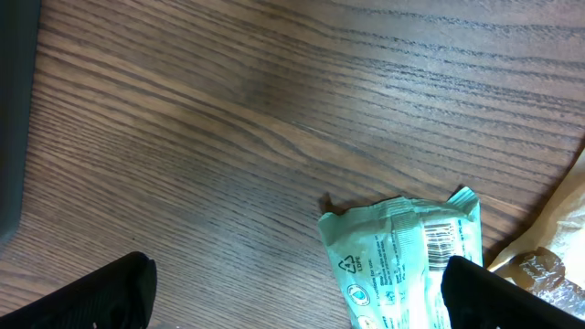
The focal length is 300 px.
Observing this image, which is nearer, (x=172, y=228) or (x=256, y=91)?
(x=256, y=91)

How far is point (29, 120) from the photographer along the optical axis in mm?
174

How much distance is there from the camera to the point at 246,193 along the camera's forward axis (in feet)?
0.561

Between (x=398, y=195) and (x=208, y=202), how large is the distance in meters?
0.108

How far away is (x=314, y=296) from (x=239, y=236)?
61 mm

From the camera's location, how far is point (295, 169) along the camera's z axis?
6.44 inches

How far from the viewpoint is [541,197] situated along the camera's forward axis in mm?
152

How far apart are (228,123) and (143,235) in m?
0.094

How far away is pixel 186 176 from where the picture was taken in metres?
0.172

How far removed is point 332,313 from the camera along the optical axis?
0.614 ft

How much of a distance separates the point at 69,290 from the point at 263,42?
125 mm

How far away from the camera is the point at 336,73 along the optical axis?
147mm

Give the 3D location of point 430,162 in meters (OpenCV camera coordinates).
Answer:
(0.071, -0.002, 0.154)

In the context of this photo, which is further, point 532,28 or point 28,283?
point 28,283

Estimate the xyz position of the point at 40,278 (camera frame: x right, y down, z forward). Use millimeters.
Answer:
(-179, 80, 208)

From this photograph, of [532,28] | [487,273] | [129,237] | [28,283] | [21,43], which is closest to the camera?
[487,273]

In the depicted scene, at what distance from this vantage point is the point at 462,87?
14.2 cm

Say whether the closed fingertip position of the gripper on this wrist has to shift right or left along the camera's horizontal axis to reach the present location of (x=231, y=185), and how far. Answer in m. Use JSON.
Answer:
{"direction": "left", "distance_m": 0.034}

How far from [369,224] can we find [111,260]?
0.169 meters

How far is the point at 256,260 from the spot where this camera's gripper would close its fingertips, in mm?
94

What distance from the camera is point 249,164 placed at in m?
0.166

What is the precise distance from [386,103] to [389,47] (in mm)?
26

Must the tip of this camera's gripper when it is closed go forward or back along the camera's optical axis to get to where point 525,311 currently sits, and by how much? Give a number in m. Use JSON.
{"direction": "back", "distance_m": 0.032}

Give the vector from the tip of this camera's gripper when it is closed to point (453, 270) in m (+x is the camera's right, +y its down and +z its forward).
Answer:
(0.050, -0.002, -0.006)

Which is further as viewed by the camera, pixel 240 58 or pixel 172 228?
pixel 172 228

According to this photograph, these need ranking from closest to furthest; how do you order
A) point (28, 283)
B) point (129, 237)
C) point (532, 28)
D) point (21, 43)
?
1. point (532, 28)
2. point (21, 43)
3. point (129, 237)
4. point (28, 283)

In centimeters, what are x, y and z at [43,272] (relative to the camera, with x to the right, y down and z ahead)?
(-17.6, 7.6, 20.7)
